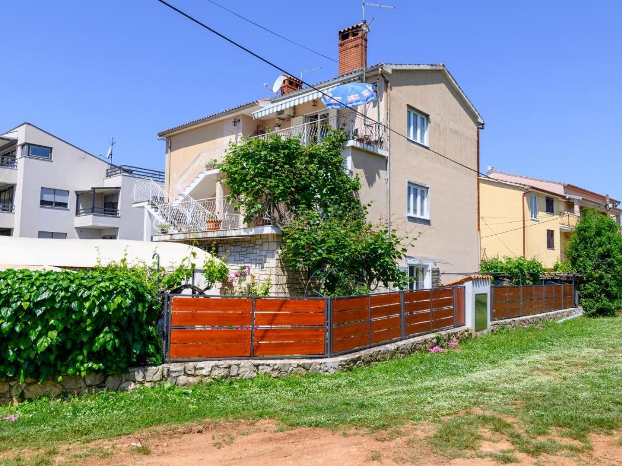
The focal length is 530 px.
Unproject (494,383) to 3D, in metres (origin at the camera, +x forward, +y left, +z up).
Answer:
(9.67, -3.39, -2.78)

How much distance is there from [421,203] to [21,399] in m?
15.8

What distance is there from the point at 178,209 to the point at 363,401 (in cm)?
1458

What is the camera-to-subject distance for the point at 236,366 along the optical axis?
31.8 ft

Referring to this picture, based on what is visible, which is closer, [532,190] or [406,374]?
[406,374]

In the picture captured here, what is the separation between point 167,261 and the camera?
45.6 ft

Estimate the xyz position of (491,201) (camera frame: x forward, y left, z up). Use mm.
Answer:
(33725, -11619, 2062)

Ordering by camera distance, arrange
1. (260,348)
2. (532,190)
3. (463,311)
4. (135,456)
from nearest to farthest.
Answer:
(135,456) → (260,348) → (463,311) → (532,190)

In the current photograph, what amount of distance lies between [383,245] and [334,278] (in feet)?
5.58

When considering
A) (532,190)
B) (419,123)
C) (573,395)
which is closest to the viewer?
(573,395)

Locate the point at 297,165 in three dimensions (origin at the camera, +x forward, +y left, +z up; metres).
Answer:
(16.05, 0.41, 2.08)

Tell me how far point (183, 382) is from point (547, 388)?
634 cm

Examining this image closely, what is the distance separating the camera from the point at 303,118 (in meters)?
21.0

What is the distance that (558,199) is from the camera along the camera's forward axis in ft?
125

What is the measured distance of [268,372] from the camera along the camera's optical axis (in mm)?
9933

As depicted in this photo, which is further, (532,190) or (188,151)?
(532,190)

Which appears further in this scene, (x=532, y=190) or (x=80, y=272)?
(x=532, y=190)

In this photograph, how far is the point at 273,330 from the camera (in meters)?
10.3

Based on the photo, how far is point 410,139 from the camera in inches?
790

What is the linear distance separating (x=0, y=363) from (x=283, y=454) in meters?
4.76

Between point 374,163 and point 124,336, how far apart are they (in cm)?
1165

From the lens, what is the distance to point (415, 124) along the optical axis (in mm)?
20573

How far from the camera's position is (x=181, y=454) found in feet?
20.5
